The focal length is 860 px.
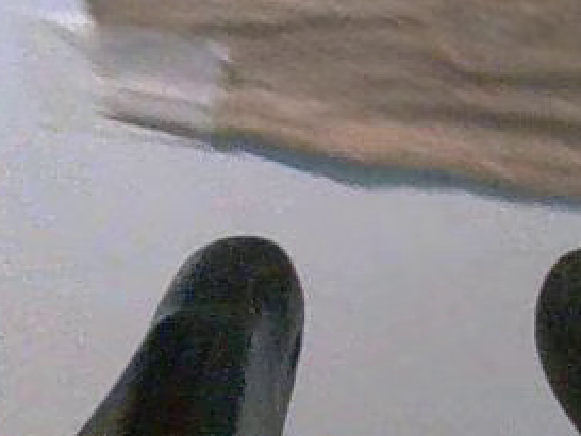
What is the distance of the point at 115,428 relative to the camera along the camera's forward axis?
7.0 cm

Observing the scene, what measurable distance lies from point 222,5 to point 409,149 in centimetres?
6.8

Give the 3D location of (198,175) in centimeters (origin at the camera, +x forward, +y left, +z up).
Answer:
(30.1, 3.1, 1.5)

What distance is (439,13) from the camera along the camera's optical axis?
21.5 centimetres

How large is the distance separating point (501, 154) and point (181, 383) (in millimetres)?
182

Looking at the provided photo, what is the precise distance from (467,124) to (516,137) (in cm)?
1.4

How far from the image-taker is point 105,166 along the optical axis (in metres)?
0.319

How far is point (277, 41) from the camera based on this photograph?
0.246 metres

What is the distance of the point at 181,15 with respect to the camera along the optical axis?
0.839ft

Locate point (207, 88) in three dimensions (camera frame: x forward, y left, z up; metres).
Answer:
(0.272, 0.025, 0.040)

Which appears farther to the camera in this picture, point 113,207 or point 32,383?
point 32,383

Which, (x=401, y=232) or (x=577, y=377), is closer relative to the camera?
(x=577, y=377)

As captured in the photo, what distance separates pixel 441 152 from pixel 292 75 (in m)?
0.049

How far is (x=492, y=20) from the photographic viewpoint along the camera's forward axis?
209 mm

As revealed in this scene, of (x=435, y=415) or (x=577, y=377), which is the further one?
(x=435, y=415)

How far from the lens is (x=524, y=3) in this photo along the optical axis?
0.202 meters

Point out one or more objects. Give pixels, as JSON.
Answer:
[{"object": "white tabletop", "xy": [386, 422]}]

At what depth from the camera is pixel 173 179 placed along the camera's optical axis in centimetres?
30.8
